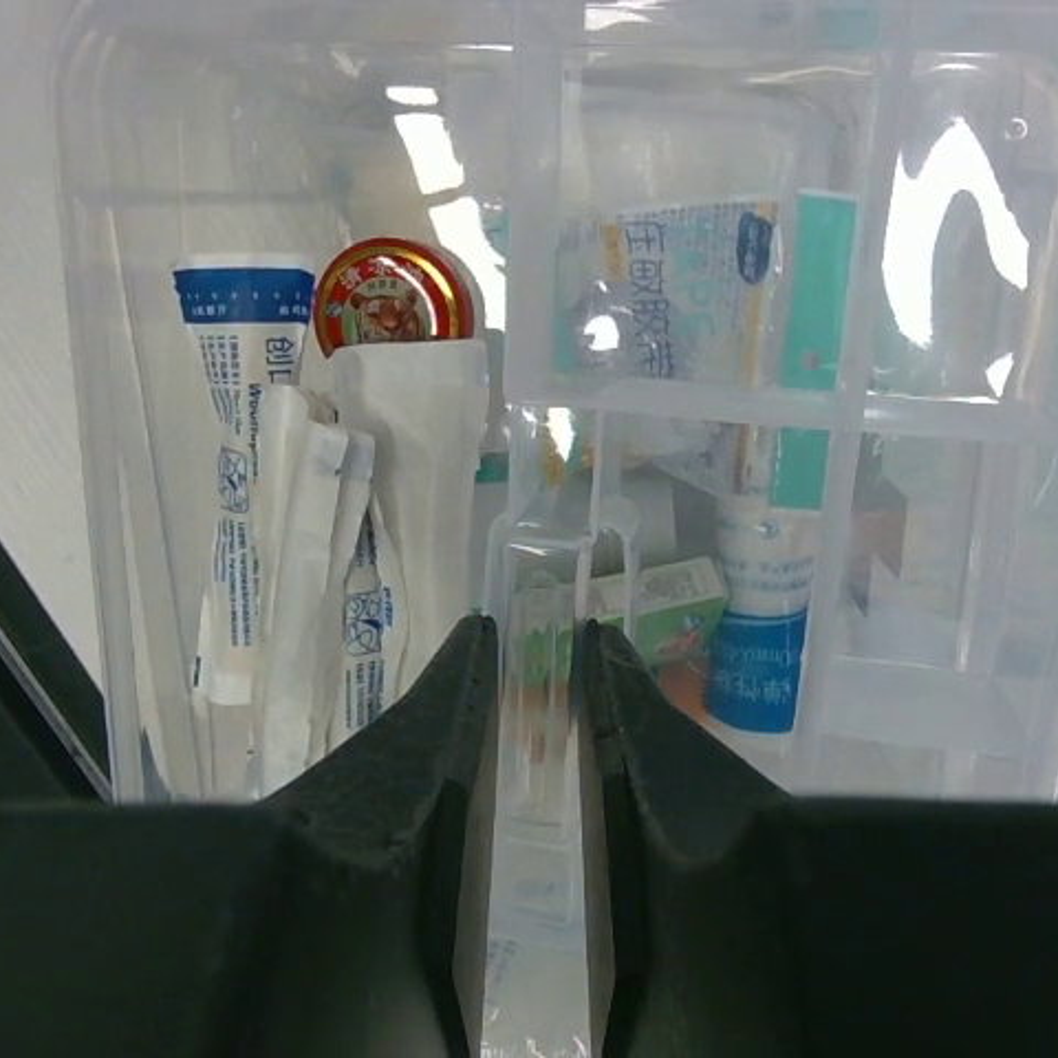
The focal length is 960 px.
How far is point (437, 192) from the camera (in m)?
0.265
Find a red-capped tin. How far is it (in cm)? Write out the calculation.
Location: (397, 296)
Endpoints: (315, 301), (468, 281)
Span in the image = sqrt((468 - 315)^2 + (301 - 281)^2) = 154 px
True span: about 2.5 cm
Distance = focal length * true span / span in the image = 960 * 2.5 / 154 = 15.6 cm
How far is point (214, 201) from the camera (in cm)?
27.0
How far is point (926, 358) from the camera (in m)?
0.265
